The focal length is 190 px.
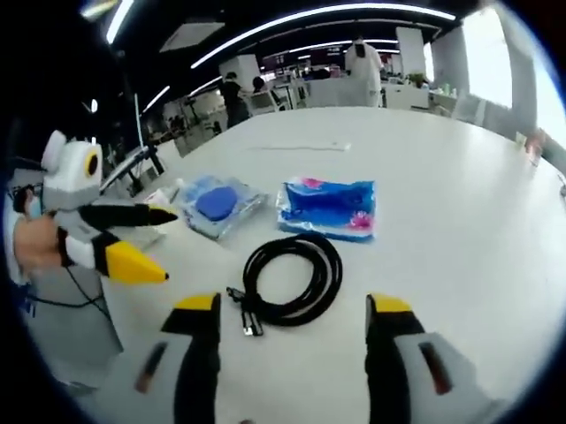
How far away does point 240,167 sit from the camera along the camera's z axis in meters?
0.456

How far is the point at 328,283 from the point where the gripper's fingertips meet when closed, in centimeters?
6.3

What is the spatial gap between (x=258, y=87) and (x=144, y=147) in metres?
2.416

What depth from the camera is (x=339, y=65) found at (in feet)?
7.560

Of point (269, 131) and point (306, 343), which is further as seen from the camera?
point (269, 131)

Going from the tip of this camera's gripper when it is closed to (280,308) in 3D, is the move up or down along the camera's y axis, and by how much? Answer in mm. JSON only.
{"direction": "down", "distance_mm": 34}

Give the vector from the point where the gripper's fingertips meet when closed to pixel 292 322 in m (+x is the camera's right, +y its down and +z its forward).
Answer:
(-0.010, 0.043, 0.021)

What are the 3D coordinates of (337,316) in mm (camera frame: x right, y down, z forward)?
(44, 96, 152)

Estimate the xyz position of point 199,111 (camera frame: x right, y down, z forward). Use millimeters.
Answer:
(-2646, -2985, 4289)

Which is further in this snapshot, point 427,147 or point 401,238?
point 427,147

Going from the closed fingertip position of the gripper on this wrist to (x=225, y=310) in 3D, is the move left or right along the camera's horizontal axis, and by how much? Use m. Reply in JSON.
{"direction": "left", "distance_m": 0.083}

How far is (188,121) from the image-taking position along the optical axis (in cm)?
434.1

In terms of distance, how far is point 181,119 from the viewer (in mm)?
4248

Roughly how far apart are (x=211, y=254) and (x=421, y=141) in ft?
1.826

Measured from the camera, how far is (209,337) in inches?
2.48

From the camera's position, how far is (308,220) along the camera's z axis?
250mm

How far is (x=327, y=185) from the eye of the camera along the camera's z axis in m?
0.298

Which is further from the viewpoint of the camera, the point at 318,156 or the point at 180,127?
the point at 180,127

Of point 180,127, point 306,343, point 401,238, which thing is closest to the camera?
point 306,343

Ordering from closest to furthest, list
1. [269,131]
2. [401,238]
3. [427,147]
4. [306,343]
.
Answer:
[306,343]
[401,238]
[427,147]
[269,131]

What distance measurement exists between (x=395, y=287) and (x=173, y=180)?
672 millimetres

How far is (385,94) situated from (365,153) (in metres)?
2.707

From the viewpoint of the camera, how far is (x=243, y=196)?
31.7 cm

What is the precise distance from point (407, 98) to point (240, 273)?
126.29 inches

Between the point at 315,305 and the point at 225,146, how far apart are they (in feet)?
2.257

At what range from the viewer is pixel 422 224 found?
0.665ft

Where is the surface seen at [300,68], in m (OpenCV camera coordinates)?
(0.176, -2.764, 2.696)
